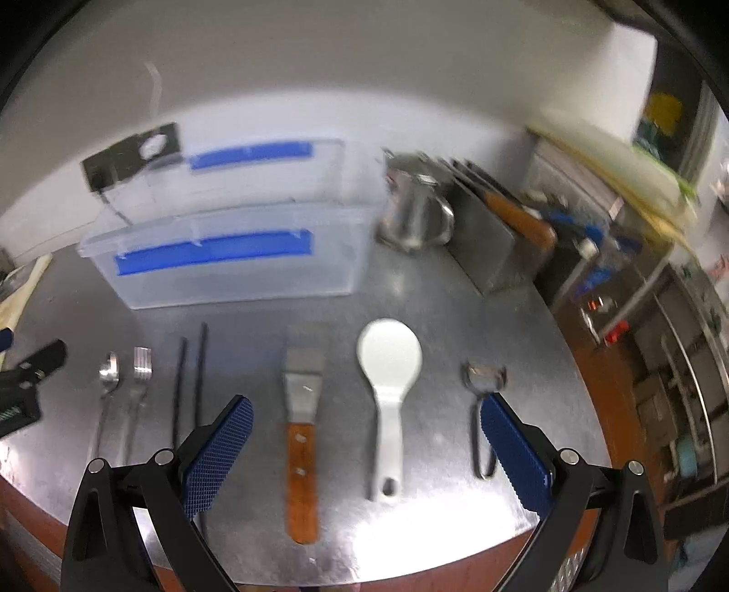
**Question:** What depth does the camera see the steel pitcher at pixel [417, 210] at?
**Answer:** Somewhere near 37.7 centimetres.

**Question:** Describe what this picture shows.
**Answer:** A gripper is held over a metal table where a spoon, a fork, chopsticks, a wooden-handled spatula, a white rice paddle and a peeler are laid out in front of a clear plastic bin, with a steel pitcher and a knife holder behind them.

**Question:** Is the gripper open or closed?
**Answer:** Open

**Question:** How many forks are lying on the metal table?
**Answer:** One

